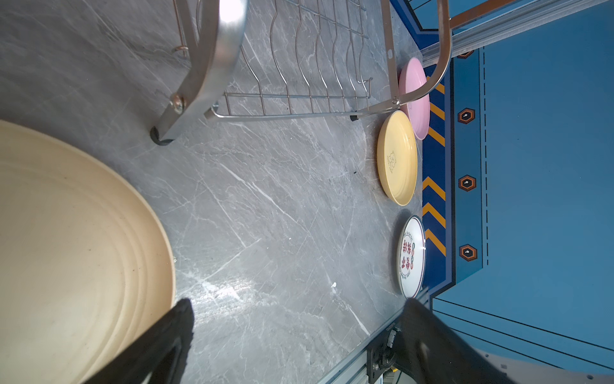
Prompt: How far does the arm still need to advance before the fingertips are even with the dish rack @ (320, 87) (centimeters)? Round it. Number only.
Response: 30

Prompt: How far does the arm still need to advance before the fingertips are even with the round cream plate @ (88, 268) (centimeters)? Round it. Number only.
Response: 5

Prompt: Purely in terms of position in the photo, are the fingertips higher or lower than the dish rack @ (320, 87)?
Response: lower

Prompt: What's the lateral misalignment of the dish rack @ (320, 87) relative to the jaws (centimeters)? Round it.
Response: right by 4

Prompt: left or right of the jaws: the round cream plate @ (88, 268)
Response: left

